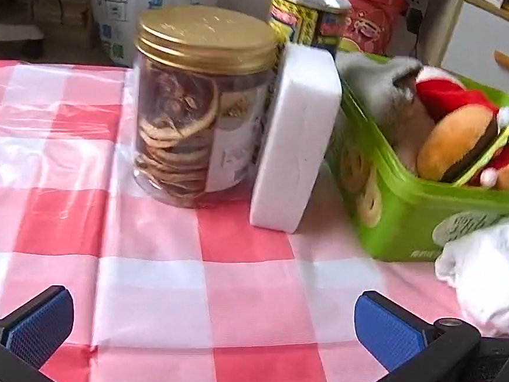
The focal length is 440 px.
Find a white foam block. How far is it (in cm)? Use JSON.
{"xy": [304, 111], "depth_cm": 22.5}
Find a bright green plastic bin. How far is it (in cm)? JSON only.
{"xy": [421, 214], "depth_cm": 24.0}
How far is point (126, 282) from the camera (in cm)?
23.2
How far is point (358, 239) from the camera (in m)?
0.284
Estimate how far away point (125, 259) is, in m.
0.244
